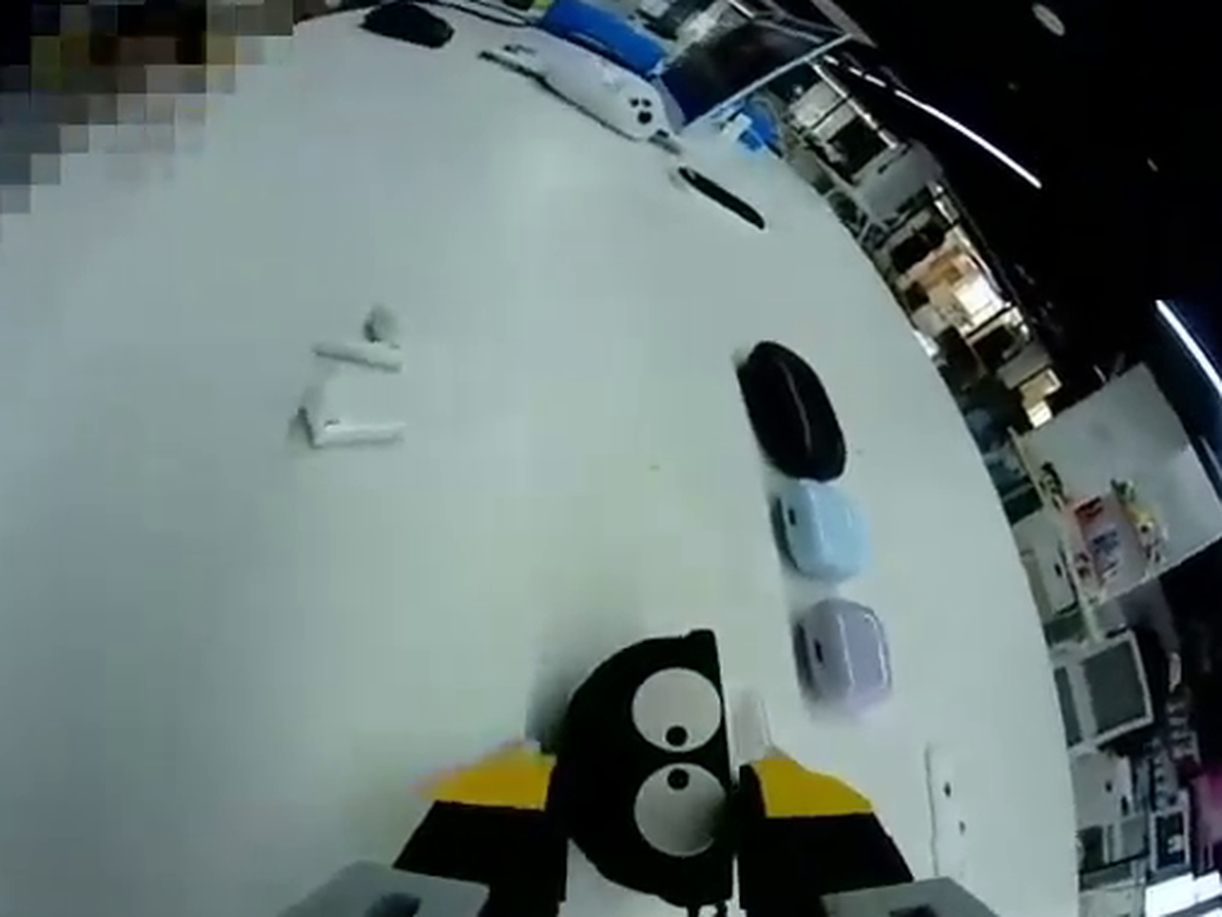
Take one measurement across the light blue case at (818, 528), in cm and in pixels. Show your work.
Physical size ≈ 4.8 cm
Edges: (818, 483), (818, 582)
Size in the image = 582 - 483 = 99 px
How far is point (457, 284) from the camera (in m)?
0.177
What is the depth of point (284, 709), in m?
0.086
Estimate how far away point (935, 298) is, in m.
4.638
